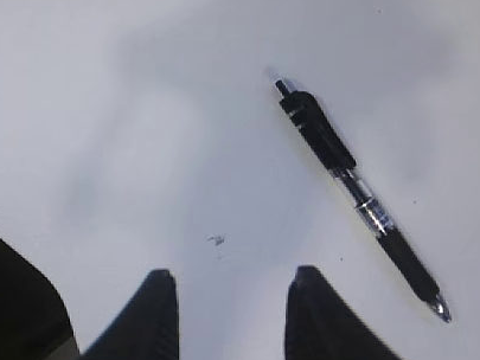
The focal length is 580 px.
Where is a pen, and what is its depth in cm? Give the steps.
Pixel: (300, 105)
Endpoints: (289, 90), (443, 320)
Apparent size = sqrt((443 - 289)**2 + (320 - 90)**2) = 277 px
Real size ~ 13.8 cm
Distance = focal length * real size / apparent size = 580 * 13.8 / 277 = 28.9 cm
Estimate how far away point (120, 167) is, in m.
0.302
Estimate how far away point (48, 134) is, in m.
0.303
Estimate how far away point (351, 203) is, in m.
0.297
